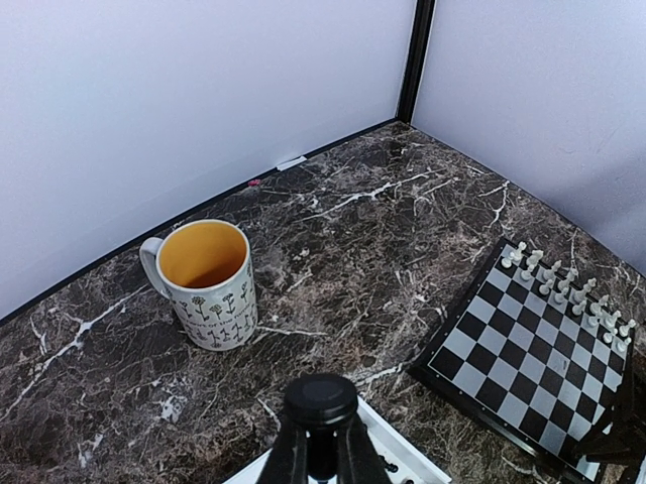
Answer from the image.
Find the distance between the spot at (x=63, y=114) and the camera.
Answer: 31.5 centimetres
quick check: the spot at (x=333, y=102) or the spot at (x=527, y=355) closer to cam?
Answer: the spot at (x=527, y=355)
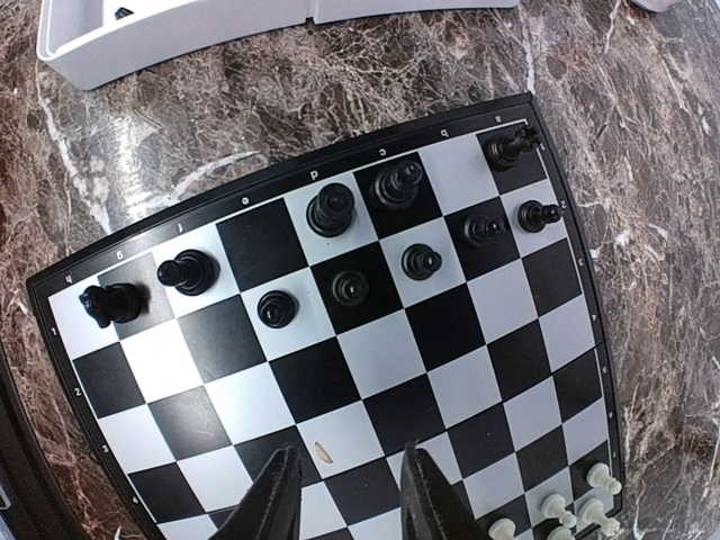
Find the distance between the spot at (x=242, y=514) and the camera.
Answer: 6.3 centimetres
